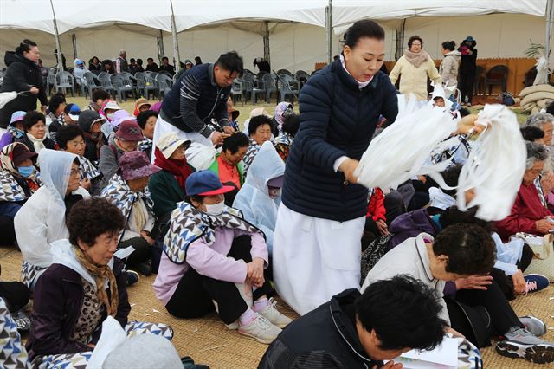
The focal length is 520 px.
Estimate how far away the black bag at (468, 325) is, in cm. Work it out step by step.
Endpoints: (445, 298), (492, 337)
Physical size ≈ 34.0 cm
Apparent size = √((492 − 445)² + (337 − 298)²) = 61 px
Depth = focal length × physical size ÷ apparent size = 520 × 34.0 ÷ 61 = 289.8 cm
